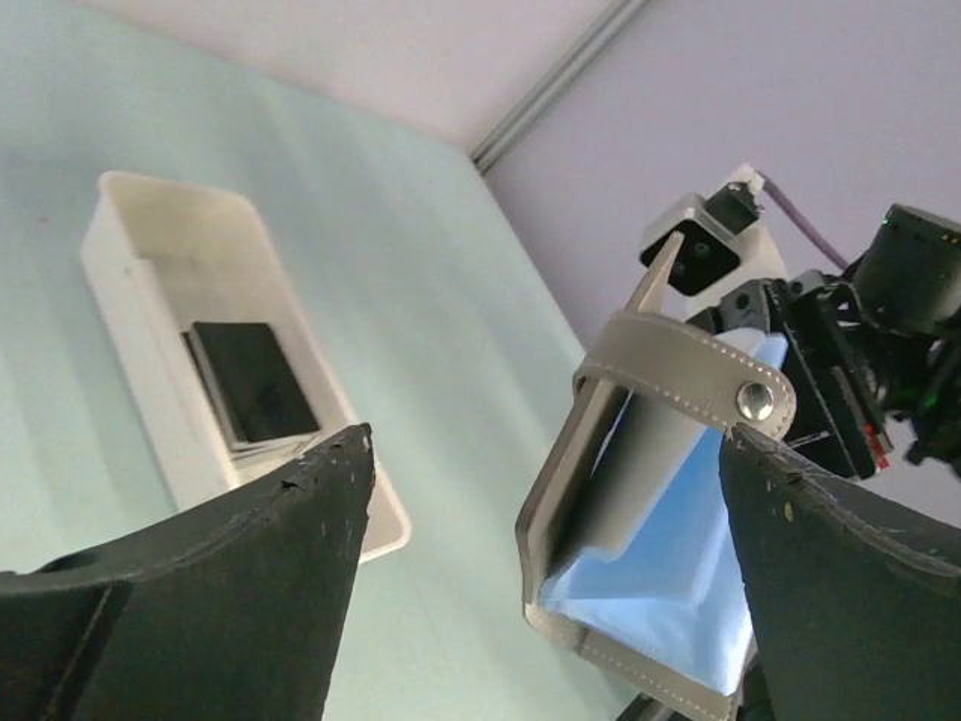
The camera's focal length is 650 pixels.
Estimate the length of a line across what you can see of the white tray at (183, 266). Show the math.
Real span ≈ 10.8 cm
Edge pixels: (118, 354), (286, 277)
Apparent span = √((286 − 118)² + (354 − 277)²) = 185 px
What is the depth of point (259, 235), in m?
0.441
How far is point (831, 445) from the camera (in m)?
0.279
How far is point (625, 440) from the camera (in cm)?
16.8
